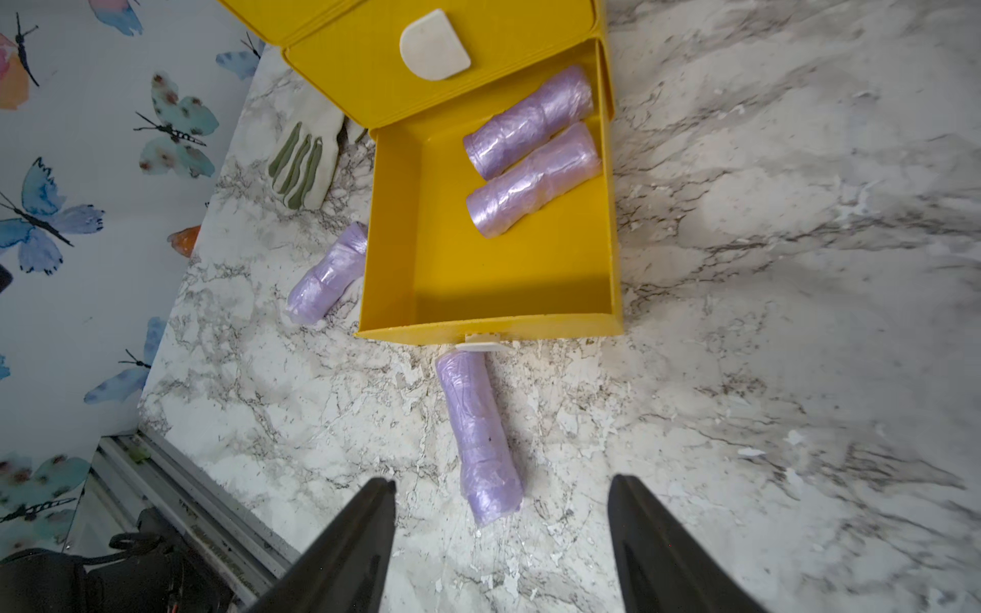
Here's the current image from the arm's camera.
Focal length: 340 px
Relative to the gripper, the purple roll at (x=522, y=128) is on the right.
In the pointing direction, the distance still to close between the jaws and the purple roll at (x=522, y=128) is 0.222 m.
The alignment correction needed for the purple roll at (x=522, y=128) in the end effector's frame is 0.020 m to the right and 0.083 m up.
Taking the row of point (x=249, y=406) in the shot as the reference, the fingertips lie below it.
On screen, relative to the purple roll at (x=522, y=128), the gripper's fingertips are lower.
